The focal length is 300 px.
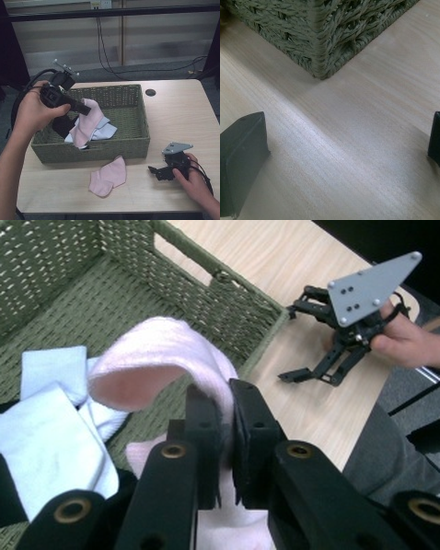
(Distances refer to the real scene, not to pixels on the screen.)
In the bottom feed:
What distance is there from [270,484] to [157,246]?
1.407ft

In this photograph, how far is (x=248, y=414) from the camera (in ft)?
0.286

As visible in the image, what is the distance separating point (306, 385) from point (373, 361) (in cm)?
12.6

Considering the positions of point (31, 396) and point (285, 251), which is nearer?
point (31, 396)

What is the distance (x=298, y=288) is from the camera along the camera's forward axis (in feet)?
1.564

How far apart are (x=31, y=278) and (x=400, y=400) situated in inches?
53.94

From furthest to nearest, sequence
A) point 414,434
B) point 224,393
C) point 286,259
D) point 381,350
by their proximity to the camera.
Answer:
1. point 414,434
2. point 286,259
3. point 381,350
4. point 224,393

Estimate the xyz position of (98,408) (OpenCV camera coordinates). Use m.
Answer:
(-0.128, 0.025, 0.302)

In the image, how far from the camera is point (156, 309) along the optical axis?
0.384m

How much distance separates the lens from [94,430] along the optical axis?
29.2 centimetres

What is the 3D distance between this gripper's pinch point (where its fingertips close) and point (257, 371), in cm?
29.6

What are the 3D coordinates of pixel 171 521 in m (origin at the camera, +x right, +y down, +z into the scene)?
(-0.008, 0.023, 0.050)

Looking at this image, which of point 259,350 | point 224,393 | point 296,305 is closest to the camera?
point 224,393

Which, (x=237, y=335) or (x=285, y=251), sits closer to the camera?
(x=237, y=335)

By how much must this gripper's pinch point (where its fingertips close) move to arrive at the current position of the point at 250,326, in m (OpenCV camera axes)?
(0.035, -0.073, 0.224)

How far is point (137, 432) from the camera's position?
32.8 cm

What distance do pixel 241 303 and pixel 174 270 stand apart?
90 millimetres

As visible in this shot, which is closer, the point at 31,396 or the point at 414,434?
the point at 31,396

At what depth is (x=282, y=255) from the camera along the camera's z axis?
489mm

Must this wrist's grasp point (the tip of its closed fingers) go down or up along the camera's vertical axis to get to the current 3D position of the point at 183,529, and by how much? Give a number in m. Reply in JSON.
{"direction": "down", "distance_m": 0.016}

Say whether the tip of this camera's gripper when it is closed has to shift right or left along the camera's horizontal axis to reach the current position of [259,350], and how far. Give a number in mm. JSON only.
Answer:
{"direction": "right", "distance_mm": 36}

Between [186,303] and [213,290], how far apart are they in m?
0.058

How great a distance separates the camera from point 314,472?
66 mm

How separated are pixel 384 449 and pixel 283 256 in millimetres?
344

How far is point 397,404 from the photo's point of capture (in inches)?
50.25

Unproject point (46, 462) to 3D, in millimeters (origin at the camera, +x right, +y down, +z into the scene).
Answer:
(-165, 74, 268)

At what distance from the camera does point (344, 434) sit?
0.411 meters
